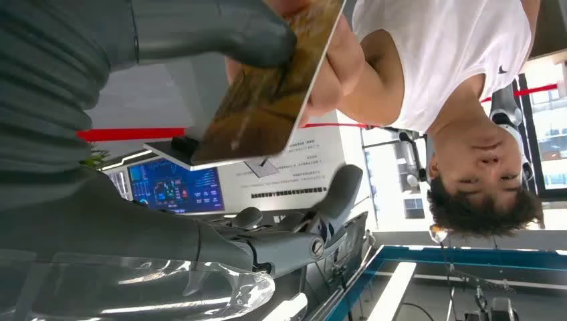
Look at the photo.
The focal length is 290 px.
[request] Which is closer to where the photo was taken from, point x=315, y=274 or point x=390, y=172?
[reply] point x=315, y=274
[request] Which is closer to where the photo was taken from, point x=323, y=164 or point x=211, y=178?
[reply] point x=323, y=164
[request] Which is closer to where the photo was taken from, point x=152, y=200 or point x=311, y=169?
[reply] point x=311, y=169
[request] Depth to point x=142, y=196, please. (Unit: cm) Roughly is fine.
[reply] about 844 cm
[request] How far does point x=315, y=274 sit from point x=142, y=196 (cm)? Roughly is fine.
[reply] about 707 cm
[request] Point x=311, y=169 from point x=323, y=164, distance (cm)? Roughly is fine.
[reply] about 30 cm
